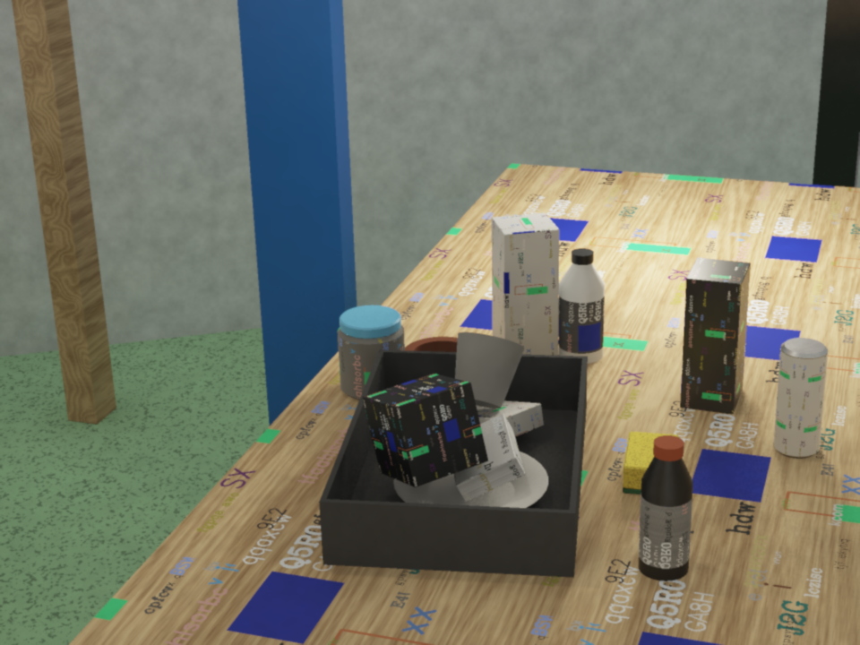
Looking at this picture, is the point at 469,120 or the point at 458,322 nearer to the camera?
the point at 458,322

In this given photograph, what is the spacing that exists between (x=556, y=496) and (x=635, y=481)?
8.9 centimetres

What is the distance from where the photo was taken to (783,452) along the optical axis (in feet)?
5.62

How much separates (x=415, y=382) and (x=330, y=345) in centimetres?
140.3

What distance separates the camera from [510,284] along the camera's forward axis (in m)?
1.93

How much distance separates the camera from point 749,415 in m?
1.82

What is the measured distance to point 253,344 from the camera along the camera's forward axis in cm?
428.5

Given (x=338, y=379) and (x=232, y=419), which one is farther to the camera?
(x=232, y=419)

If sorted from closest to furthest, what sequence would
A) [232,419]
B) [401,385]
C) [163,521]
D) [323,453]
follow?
[401,385] < [323,453] < [163,521] < [232,419]

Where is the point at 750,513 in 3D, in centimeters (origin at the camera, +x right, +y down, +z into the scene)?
(34.9, 20.8, 160.0)

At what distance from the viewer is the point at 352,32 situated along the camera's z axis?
4.12 meters

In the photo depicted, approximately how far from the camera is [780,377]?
169.0cm

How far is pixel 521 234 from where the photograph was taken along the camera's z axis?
1.90 m

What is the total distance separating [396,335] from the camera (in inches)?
73.16

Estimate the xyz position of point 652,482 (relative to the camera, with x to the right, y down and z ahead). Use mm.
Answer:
(220, 158, 1451)

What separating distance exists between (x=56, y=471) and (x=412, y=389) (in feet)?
7.25

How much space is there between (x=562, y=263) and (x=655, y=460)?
35.17 inches
